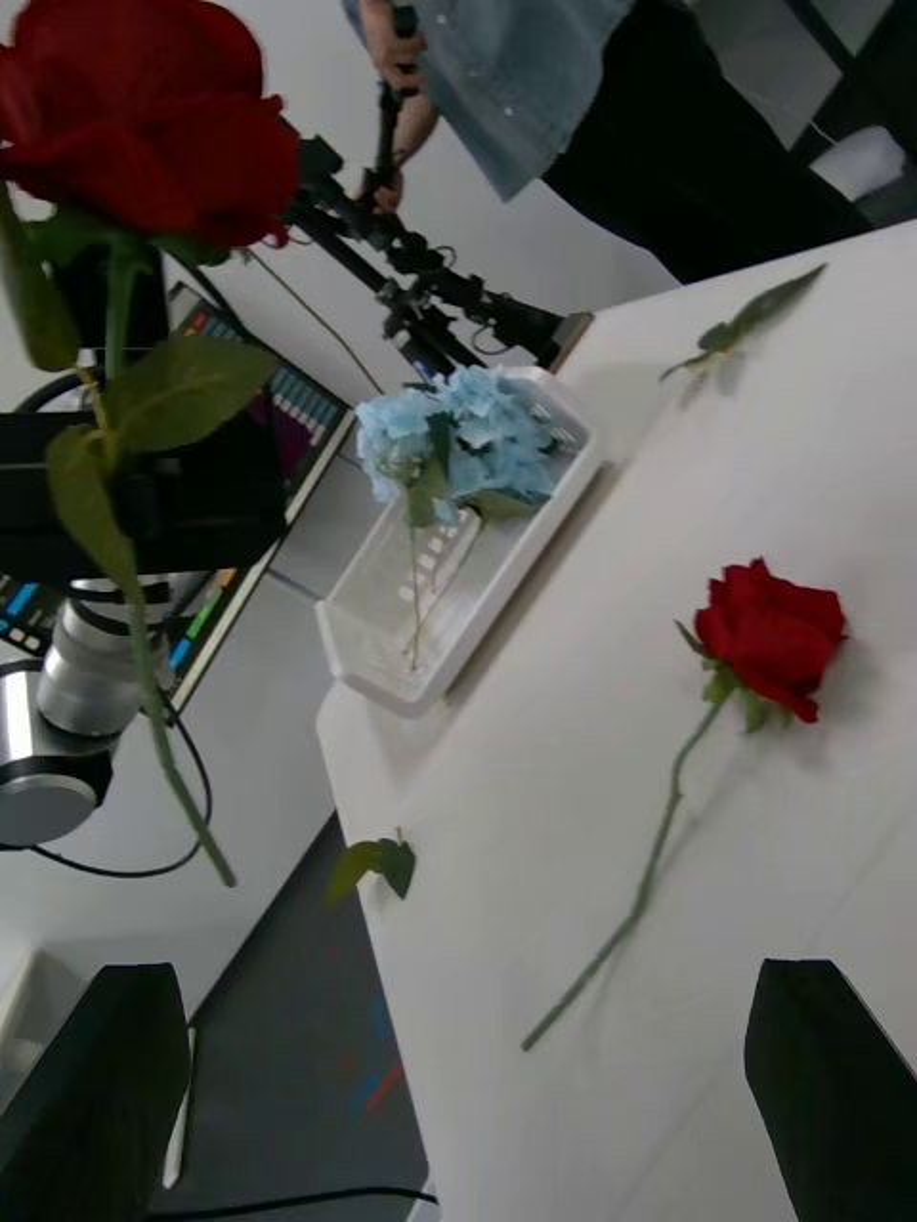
Which vertical rule-of-thirds line is the red rose bloom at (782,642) nearer to: left or right?
Right.

If you covered the right half of this photo with your hand, would most of the red rose bloom still be visible?
No.

